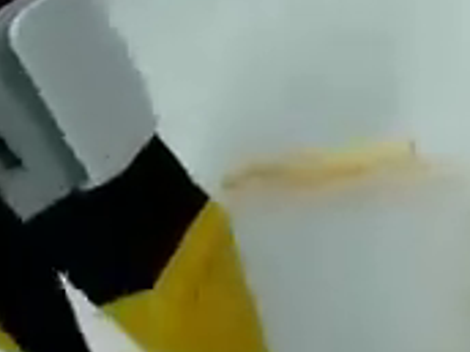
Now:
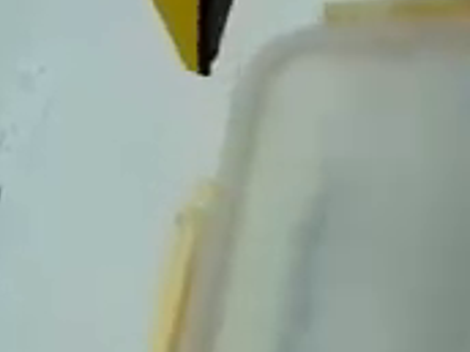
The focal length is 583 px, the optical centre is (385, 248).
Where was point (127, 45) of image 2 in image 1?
hidden
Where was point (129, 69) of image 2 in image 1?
hidden
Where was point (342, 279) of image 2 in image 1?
out of view
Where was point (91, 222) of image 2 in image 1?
out of view
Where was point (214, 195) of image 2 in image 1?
out of view
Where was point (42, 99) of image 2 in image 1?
out of view
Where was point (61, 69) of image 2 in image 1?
out of view
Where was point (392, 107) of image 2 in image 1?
out of view
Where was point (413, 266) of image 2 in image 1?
out of view
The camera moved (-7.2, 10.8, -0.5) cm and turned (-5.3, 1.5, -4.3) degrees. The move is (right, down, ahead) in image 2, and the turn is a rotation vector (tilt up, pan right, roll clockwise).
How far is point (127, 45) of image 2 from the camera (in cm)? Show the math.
Same point in image 1: hidden, so can't triangulate
Depth by eye ≈ 29.3 cm
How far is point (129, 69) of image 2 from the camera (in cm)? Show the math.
Same point in image 1: hidden, so can't triangulate
Depth by eye ≈ 28.4 cm
